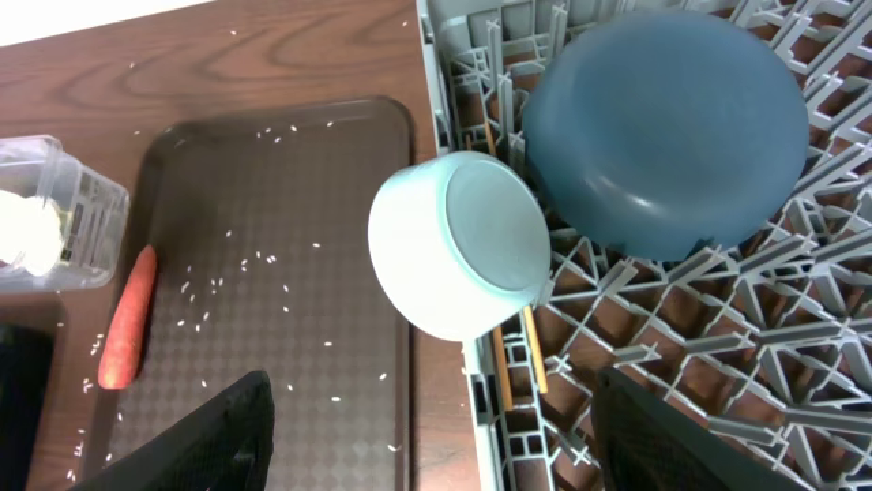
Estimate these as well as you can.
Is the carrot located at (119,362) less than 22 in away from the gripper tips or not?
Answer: yes
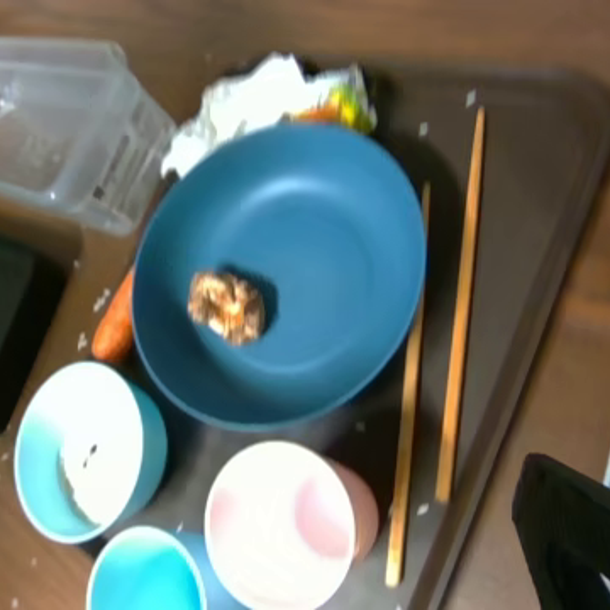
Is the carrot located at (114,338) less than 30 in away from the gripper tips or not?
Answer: yes
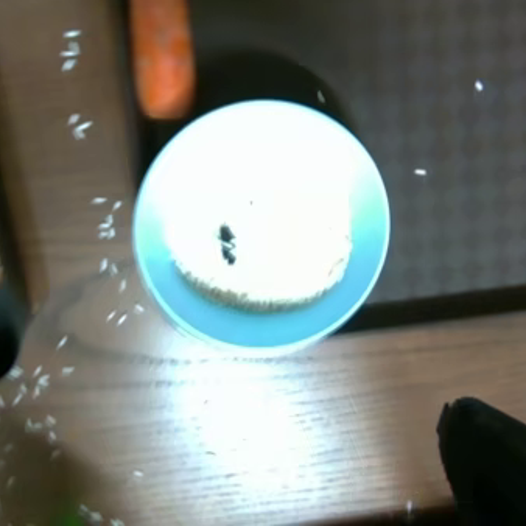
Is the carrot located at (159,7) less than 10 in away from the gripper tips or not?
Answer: yes
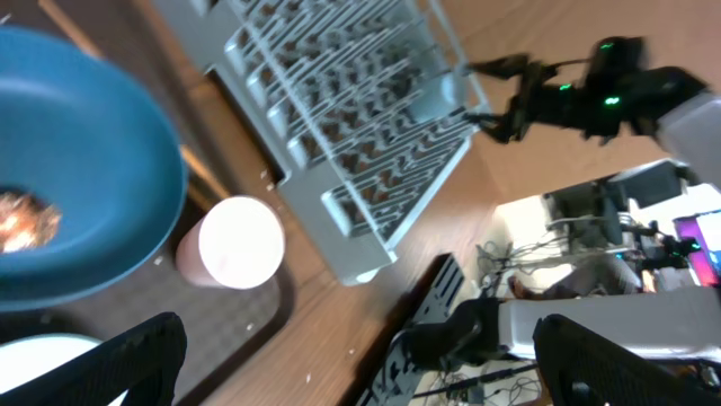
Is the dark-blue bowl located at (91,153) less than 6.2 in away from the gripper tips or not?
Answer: no
